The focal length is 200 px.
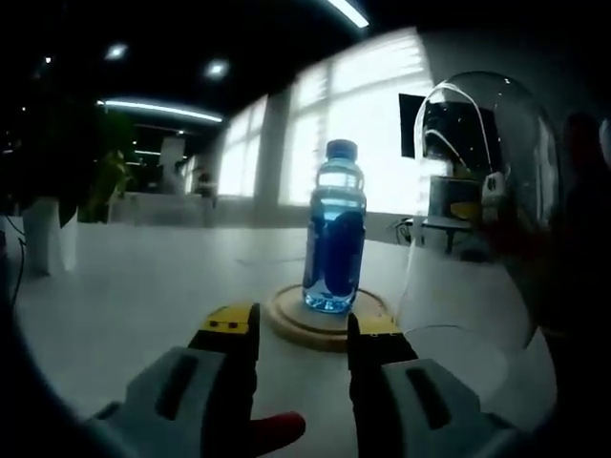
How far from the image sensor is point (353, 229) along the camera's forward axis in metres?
0.222

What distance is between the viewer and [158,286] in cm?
26.6

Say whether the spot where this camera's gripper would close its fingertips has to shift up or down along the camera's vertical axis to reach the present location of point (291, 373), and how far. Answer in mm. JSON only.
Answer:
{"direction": "down", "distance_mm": 89}

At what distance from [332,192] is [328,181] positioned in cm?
1.3

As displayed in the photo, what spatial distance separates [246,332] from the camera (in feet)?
0.262

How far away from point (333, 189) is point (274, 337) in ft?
0.594

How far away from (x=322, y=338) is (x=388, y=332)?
120 millimetres

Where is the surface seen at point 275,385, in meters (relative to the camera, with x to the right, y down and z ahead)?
(-0.031, 0.139, 0.127)

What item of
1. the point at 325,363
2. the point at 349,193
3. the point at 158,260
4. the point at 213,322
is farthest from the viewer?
the point at 158,260

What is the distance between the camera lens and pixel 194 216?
0.991 meters

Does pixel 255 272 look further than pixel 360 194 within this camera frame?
Yes

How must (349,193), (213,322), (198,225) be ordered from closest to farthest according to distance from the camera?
1. (213,322)
2. (349,193)
3. (198,225)

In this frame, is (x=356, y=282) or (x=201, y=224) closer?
(x=356, y=282)

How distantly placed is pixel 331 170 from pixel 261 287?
0.841 feet

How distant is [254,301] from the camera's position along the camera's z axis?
29.3cm

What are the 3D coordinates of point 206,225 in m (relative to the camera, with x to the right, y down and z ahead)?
(-0.591, 0.022, 1.032)

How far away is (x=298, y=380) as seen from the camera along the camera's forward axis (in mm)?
137

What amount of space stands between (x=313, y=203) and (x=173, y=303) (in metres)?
0.250

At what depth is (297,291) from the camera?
0.970ft

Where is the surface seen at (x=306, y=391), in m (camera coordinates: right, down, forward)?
(-0.004, 0.142, 0.124)

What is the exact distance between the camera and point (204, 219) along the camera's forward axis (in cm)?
102.6

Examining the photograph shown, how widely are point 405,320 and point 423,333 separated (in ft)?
0.142

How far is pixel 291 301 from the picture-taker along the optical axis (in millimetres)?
261

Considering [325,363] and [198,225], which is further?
[198,225]

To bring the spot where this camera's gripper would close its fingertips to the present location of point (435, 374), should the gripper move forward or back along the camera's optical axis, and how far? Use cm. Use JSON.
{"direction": "back", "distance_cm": 8.0}

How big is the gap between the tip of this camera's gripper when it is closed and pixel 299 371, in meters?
0.093

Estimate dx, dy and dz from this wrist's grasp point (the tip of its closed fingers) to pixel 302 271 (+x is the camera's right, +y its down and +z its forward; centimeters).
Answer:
(-2.1, 7.2, 36.4)
